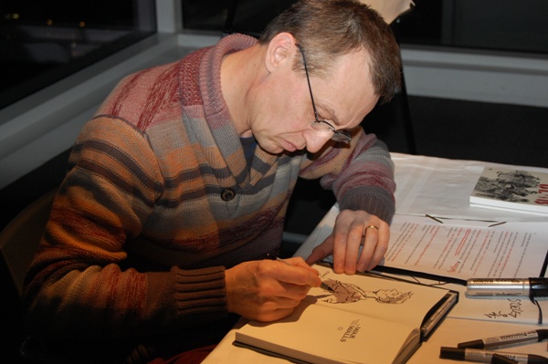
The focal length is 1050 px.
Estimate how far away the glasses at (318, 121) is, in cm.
145.5
